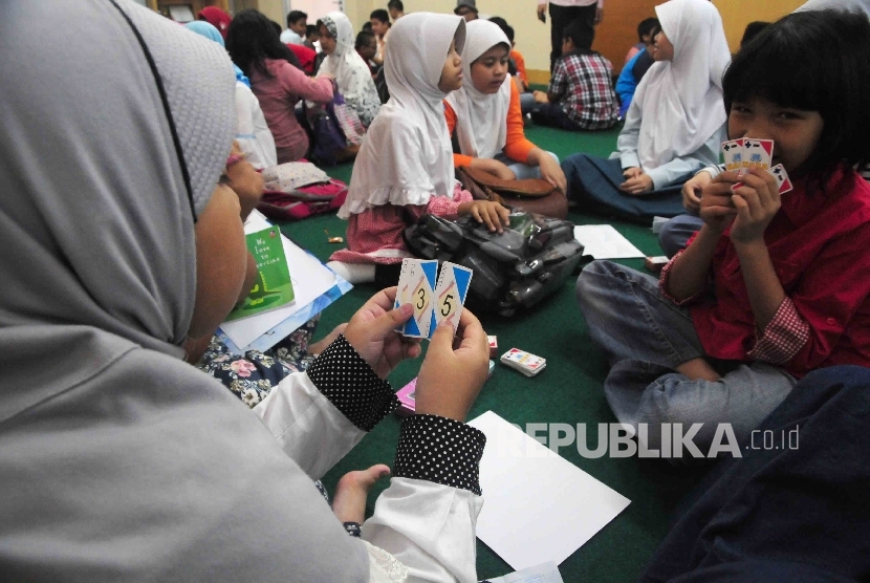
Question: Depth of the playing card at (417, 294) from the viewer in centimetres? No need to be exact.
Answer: approx. 81 cm

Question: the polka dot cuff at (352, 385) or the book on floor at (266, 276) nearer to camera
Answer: the polka dot cuff

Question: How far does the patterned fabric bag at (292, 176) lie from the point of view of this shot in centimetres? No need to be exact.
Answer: approx. 211 cm

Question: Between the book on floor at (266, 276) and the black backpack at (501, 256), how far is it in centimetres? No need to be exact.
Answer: approx. 50 cm

